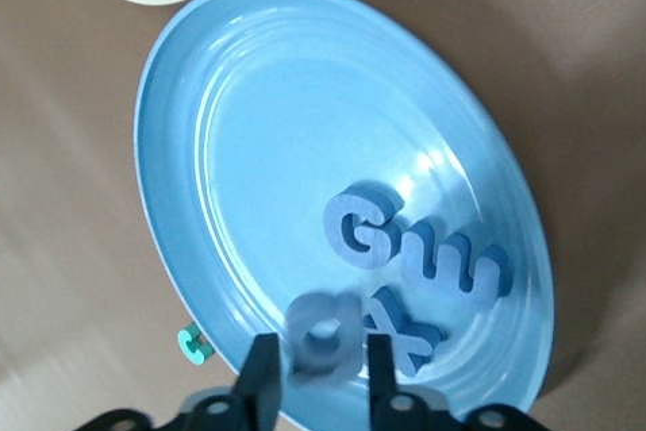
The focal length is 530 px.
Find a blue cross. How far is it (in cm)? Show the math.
Position in the image: (414, 338)
Opposite edges: (366, 301), (429, 359)
Size in the image = sqrt((429 - 366)**2 + (359 - 301)**2) = 86 px
True size ~ 3.4 cm
Depth = focal length * true size / size in the image = 530 * 3.4 / 86 = 21.0 cm
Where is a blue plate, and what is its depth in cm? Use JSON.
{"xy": [285, 95], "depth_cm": 20.8}
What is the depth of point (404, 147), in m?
0.185
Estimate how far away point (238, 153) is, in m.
0.237
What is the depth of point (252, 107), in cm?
22.1
